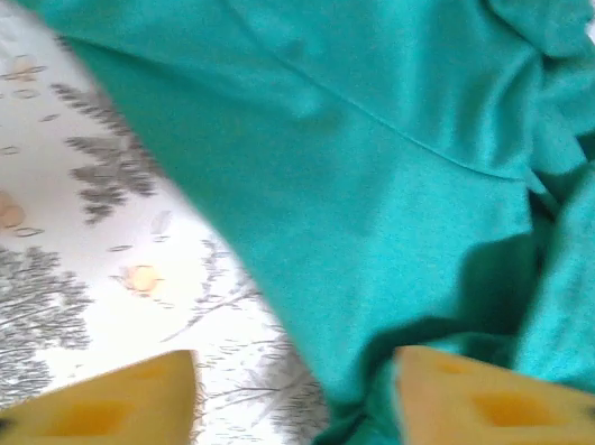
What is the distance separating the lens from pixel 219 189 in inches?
6.13

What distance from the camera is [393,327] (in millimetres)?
163

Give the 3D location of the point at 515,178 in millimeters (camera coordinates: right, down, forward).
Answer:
(81, -16, 162)

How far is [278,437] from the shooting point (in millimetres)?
174

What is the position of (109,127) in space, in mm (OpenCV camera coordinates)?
(-71, -36, 162)

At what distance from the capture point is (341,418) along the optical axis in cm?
16.8

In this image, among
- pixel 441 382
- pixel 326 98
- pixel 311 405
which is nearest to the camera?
pixel 441 382

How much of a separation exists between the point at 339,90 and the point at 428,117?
1.33 inches

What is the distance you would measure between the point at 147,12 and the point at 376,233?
0.366 feet

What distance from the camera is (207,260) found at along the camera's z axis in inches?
6.64

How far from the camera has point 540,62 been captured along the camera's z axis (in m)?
0.16

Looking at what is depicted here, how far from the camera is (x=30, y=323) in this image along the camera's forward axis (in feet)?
0.52

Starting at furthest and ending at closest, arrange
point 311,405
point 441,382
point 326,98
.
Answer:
point 311,405
point 326,98
point 441,382

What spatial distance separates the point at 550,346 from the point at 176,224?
0.14m

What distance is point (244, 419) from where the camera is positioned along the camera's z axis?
0.17 m

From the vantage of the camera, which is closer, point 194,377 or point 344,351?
point 194,377

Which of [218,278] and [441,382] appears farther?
[218,278]

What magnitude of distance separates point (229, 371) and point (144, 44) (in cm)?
12.5

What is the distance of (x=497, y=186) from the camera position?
0.16 metres

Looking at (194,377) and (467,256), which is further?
(467,256)

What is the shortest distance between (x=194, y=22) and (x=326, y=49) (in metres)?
0.05

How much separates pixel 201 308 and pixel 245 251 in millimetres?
31

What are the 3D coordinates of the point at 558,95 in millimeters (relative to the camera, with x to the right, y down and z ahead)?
(106, -52, 176)
